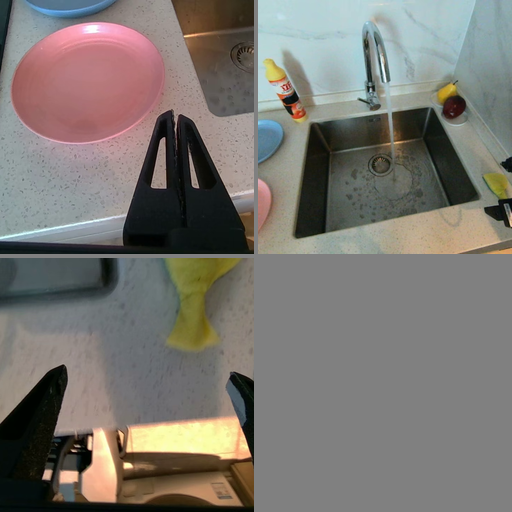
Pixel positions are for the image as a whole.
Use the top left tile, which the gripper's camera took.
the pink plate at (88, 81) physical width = 20.7 cm.
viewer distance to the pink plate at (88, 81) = 34.4 cm.
